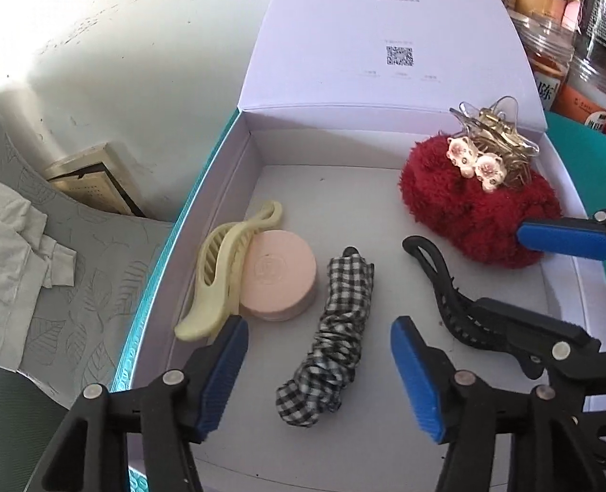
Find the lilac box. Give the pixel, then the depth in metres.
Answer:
(205, 226), 0.165 metres

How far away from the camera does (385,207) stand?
0.197 meters

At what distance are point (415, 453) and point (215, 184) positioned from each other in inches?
7.53

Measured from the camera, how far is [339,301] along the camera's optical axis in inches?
5.88

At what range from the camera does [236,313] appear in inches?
5.72

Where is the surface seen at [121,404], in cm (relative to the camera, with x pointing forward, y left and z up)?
(6.6, 5.4, -4.7)

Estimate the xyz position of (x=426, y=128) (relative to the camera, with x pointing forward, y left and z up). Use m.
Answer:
(0.171, -0.080, 0.077)

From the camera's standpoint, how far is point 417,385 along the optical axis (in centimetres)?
7.8

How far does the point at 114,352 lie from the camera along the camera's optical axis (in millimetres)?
499

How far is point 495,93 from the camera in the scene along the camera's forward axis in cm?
14.7

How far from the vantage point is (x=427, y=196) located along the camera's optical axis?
0.520ft

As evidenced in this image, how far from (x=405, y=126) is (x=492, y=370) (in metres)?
0.161

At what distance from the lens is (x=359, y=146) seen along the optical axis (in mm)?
200

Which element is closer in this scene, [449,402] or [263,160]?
[449,402]

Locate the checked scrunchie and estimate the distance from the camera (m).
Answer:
[329,338], 0.138 m

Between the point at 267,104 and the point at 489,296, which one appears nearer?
the point at 489,296

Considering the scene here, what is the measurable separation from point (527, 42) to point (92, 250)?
836mm

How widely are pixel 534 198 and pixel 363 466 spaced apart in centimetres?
17.2

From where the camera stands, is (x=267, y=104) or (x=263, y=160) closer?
(x=267, y=104)
